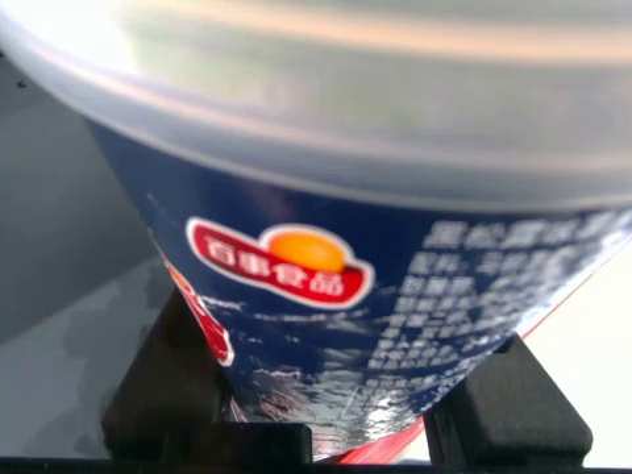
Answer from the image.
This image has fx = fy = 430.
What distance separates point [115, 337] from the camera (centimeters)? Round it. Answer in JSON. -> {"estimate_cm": 20}
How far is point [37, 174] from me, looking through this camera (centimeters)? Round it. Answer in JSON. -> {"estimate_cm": 23}
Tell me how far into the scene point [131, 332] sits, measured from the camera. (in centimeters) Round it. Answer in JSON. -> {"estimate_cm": 20}
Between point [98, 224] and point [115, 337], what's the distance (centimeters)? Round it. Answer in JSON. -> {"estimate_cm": 6}
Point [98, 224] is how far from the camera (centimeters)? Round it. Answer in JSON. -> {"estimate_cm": 23}
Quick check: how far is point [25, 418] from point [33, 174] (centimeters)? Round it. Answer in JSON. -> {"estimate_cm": 13}
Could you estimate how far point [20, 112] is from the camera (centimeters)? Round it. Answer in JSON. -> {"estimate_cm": 25}
